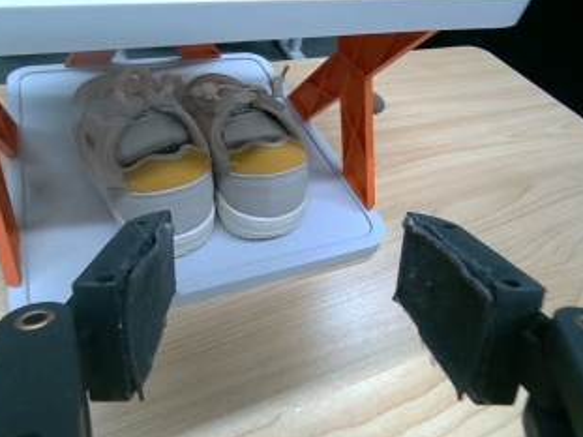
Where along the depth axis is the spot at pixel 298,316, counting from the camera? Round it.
approx. 25 centimeters

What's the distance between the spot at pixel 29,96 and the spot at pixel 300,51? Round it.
approx. 151 centimeters

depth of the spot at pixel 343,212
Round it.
approx. 30 centimeters

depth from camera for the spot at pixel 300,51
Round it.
approx. 168 centimeters

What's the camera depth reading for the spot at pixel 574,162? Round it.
approx. 43 centimeters

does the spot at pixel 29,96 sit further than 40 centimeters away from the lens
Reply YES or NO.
NO

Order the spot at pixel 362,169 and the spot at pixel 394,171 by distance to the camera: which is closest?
the spot at pixel 362,169

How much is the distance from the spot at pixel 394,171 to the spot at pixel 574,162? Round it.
approx. 20 centimeters

